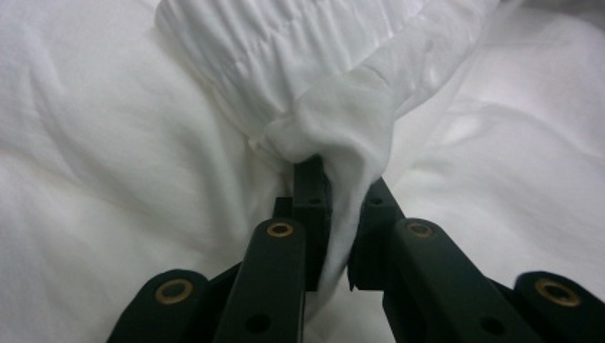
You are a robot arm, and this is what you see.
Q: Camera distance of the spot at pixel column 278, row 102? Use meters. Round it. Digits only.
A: 0.11
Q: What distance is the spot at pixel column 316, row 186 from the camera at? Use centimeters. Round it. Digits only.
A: 9
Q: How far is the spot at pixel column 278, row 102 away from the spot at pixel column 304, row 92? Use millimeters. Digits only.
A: 10
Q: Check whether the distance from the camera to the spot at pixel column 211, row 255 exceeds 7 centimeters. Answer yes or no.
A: yes
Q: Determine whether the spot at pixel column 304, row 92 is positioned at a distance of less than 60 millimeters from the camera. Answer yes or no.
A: no
